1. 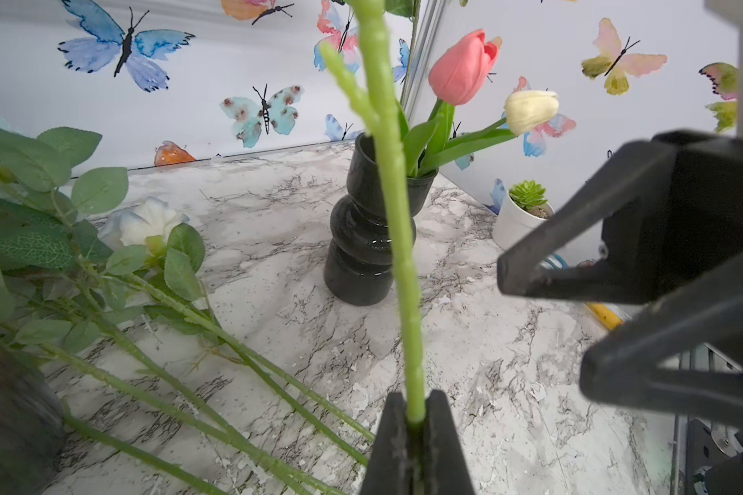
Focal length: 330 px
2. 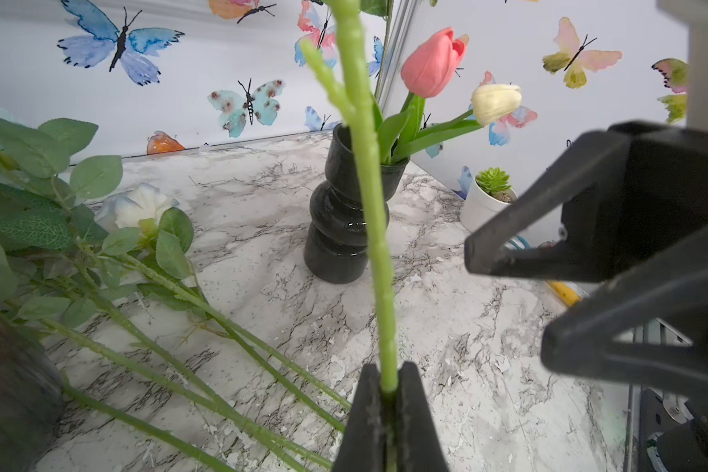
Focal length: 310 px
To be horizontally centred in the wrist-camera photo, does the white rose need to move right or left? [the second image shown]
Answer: right
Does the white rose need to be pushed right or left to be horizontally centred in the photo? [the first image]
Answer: right
